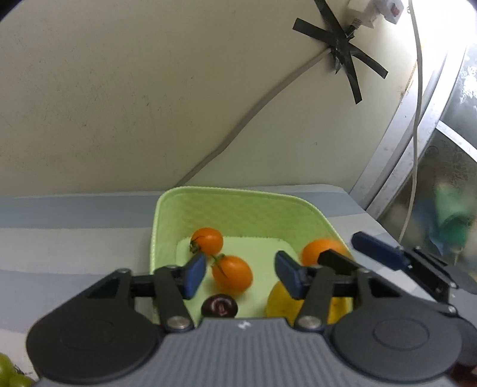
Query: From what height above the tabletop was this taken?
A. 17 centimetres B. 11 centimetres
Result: A. 17 centimetres
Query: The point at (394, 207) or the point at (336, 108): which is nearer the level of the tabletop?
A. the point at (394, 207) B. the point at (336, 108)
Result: A. the point at (394, 207)
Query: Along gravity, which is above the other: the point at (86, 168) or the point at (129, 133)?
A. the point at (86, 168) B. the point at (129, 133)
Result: B. the point at (129, 133)
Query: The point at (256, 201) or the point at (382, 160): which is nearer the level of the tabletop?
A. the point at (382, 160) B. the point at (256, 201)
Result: B. the point at (256, 201)
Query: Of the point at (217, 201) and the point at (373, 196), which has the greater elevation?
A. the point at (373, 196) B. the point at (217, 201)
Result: B. the point at (217, 201)
